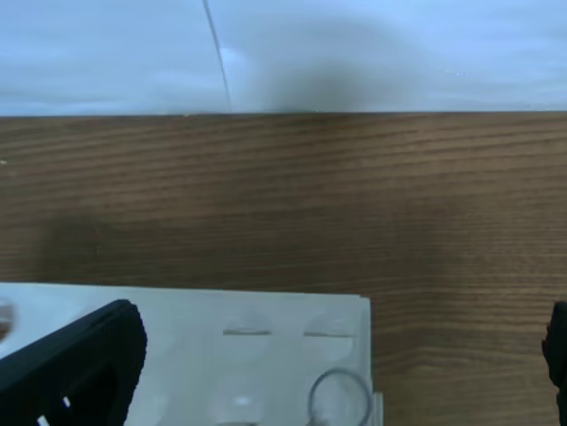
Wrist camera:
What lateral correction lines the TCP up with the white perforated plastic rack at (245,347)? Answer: About 3.8 centimetres left, I think.
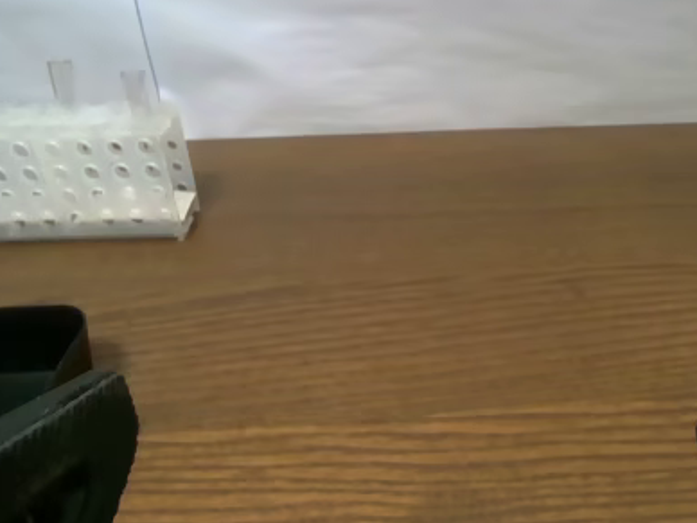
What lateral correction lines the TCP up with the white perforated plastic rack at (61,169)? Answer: About 27.7 centimetres left, I think.
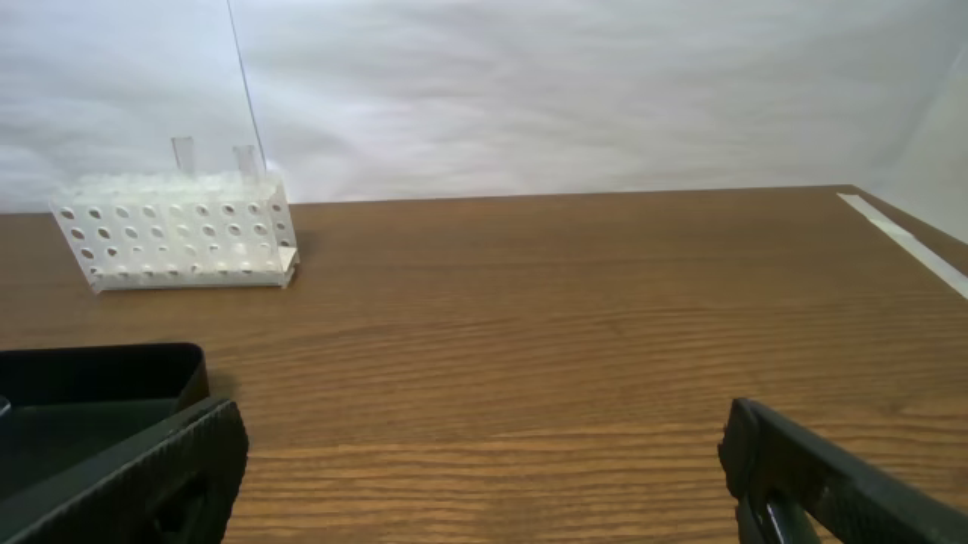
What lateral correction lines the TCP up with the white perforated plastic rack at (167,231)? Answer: About 29.2 centimetres left, I think.
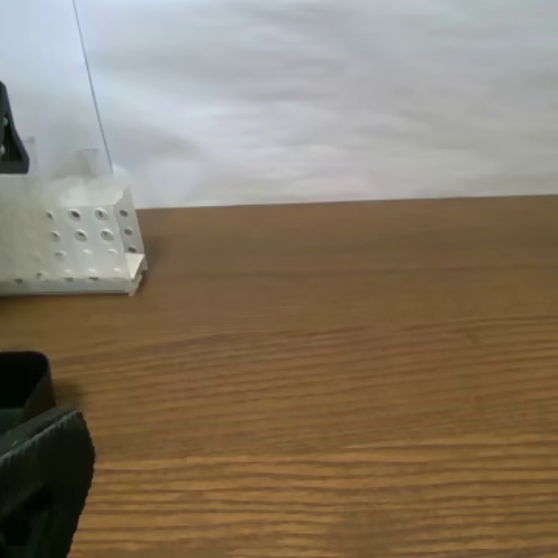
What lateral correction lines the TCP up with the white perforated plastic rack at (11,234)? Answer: About 29.1 centimetres left, I think.
